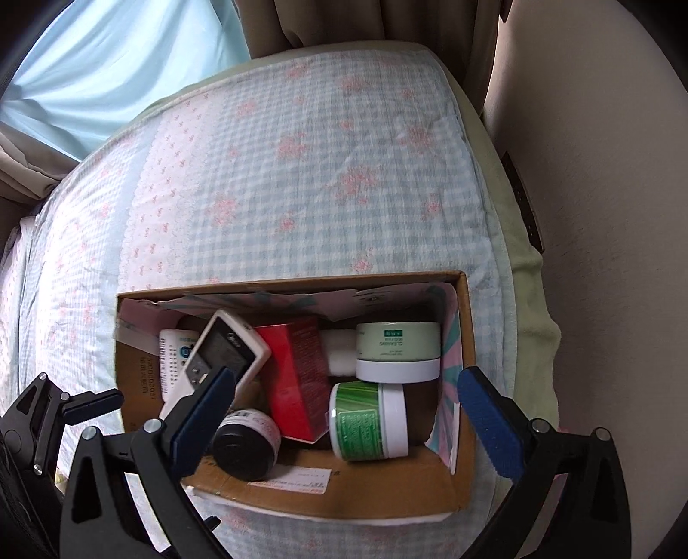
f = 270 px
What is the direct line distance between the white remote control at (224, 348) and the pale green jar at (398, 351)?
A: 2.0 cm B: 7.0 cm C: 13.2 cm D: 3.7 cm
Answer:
C
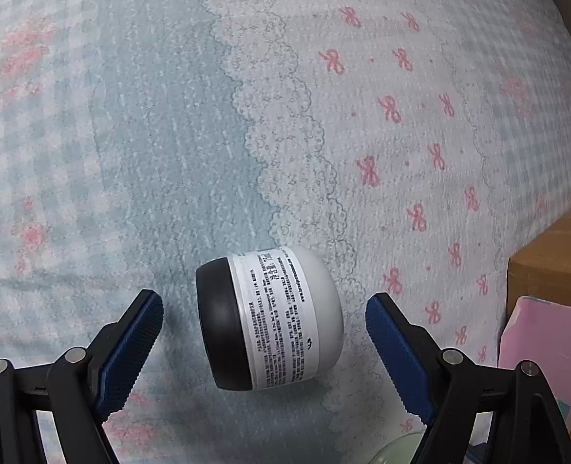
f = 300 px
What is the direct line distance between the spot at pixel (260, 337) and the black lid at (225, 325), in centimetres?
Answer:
1.1 cm
